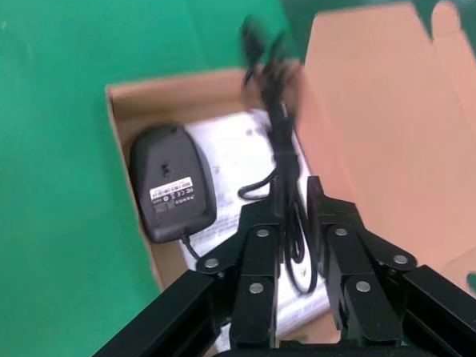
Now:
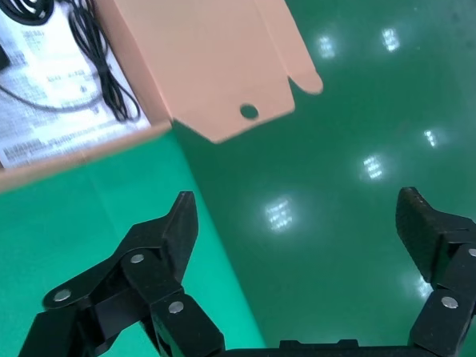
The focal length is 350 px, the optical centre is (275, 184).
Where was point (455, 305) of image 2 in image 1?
on the gripper
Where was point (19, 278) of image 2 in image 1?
out of view
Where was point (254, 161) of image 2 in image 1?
out of view
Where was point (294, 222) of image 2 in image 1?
out of view
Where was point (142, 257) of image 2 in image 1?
on the gripper
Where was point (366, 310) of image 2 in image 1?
out of view
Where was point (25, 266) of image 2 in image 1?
out of view
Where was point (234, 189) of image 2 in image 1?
out of view
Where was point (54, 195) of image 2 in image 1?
out of view
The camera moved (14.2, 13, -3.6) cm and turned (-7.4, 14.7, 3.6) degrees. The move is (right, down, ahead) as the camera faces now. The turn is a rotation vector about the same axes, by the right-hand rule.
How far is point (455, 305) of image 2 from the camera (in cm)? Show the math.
Same point in image 1: it moves with the camera, so can't triangulate
Estimated depth ≈ 8.2 cm
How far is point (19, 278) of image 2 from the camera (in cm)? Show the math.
Same point in image 1: out of view, so can't triangulate
Estimated depth ≈ 31.5 cm
